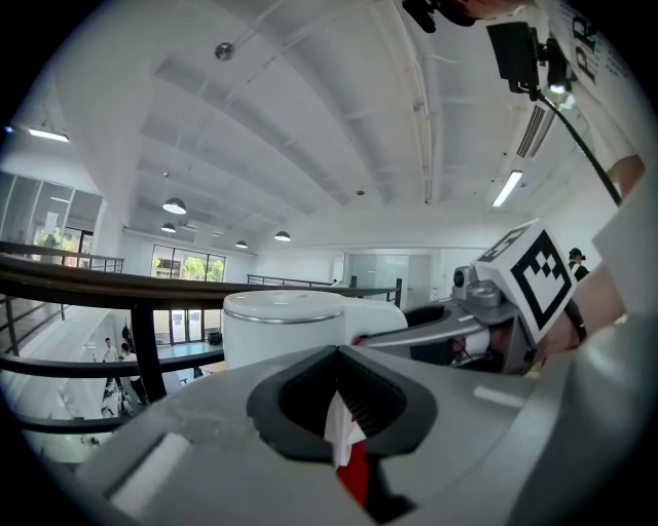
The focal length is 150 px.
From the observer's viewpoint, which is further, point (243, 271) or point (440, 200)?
point (243, 271)

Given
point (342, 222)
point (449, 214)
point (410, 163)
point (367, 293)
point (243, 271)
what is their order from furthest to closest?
point (243, 271) > point (342, 222) > point (449, 214) > point (410, 163) > point (367, 293)

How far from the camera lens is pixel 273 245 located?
6.39m

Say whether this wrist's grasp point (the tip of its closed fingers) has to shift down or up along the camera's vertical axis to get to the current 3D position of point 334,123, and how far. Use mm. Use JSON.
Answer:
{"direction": "up", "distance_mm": 2268}

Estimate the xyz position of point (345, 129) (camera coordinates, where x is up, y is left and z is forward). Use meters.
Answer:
(2.216, -0.208, 2.031)

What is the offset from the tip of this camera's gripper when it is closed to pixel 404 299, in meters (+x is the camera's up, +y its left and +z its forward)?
(-1.203, -2.695, 5.397)

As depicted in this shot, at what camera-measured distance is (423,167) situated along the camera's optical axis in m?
2.52

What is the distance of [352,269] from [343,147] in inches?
187.26

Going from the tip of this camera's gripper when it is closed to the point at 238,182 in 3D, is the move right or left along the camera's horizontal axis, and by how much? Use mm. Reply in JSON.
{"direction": "left", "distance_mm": 2649}

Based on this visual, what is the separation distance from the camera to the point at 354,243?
184.18 inches

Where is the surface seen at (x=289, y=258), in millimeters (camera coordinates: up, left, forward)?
(319, 1739, 6039)

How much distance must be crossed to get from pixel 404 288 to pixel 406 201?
3.15 m

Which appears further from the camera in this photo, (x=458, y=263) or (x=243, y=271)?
(x=243, y=271)

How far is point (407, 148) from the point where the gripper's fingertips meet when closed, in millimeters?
3374

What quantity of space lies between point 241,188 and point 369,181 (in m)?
3.62

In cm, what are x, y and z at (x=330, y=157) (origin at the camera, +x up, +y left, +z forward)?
(233.9, 5.5, 293.0)

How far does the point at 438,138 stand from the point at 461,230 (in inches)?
97.15

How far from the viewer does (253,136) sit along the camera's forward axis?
7.480 ft

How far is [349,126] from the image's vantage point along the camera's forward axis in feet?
6.66

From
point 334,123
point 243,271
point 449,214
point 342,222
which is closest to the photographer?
point 334,123

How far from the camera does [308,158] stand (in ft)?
9.88

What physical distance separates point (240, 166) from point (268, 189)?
1.01 m

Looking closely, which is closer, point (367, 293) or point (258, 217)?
point (367, 293)

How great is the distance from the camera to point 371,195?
4.10 metres

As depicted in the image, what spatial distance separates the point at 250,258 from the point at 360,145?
6.61 m

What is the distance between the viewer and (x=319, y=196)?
14.803 ft

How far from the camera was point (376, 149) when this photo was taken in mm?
2480
